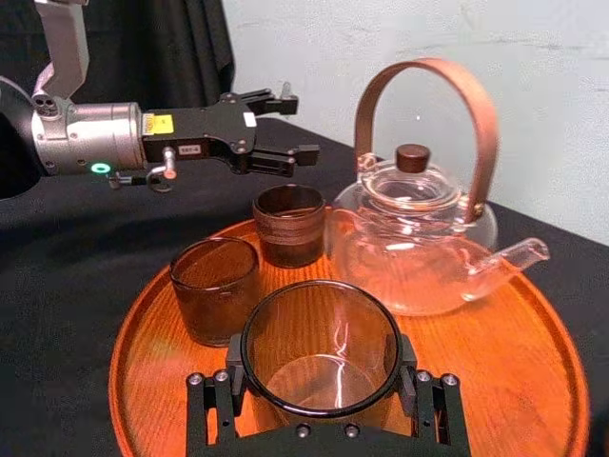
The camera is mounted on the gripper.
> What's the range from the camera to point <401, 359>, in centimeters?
The camera is 16.3 centimeters from point <401, 359>.
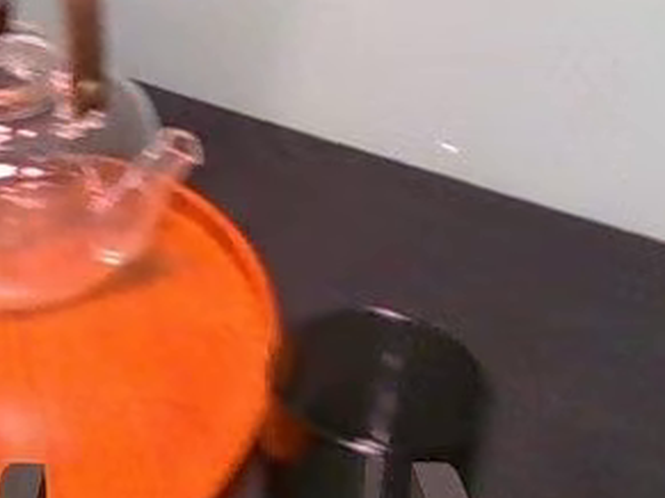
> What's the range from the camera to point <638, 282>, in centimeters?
The camera is 43.0 centimeters from point <638, 282>.
